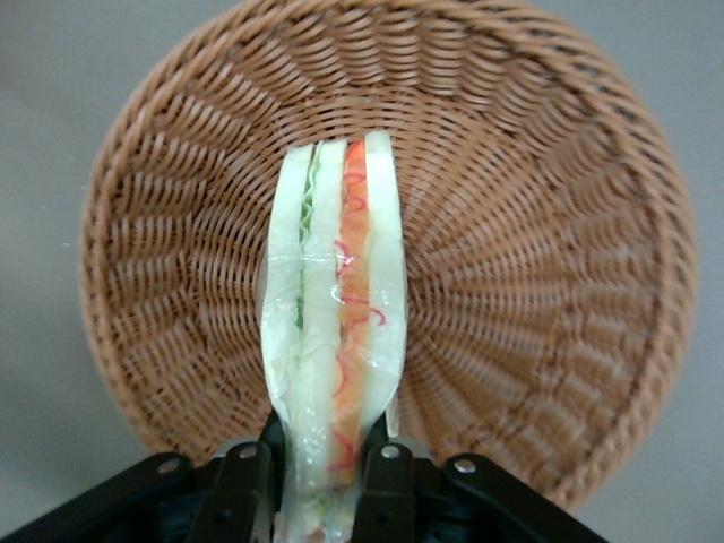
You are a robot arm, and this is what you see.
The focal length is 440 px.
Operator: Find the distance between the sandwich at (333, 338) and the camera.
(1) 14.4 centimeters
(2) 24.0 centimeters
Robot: (1) 14.4 centimeters
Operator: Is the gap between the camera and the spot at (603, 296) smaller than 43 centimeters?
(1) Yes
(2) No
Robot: (1) Yes
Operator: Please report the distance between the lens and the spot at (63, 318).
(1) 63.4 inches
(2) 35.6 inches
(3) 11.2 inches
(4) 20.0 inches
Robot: (3) 11.2 inches
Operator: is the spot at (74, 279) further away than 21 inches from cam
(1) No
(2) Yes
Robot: (1) No
